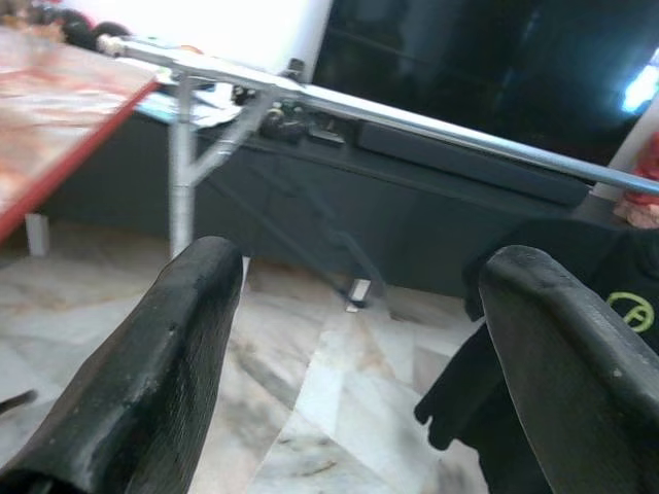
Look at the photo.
Which is the closer of the two, the point at (24, 185) or the point at (515, 314)?
point at (515, 314)
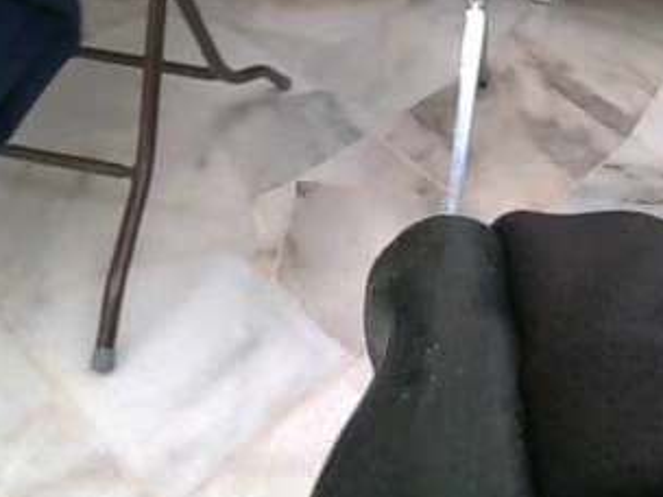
Which is the closer of the two, the point at (203, 319) or the point at (480, 147)?
point at (203, 319)
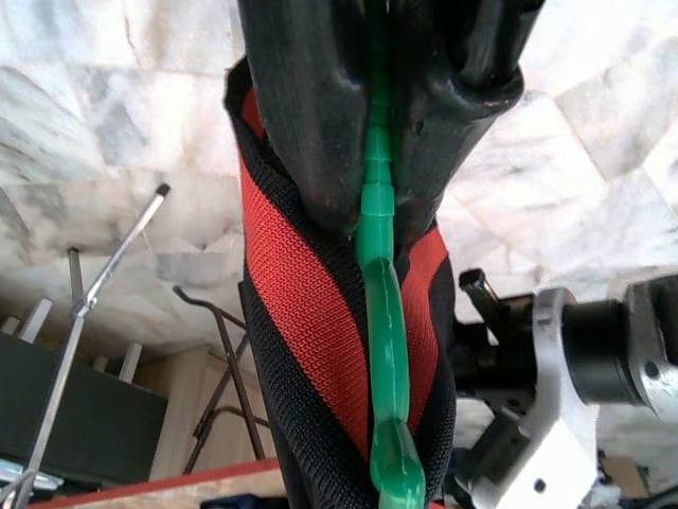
Which is the closer of the two, the point at (376, 319) or the point at (180, 110)?
point at (376, 319)
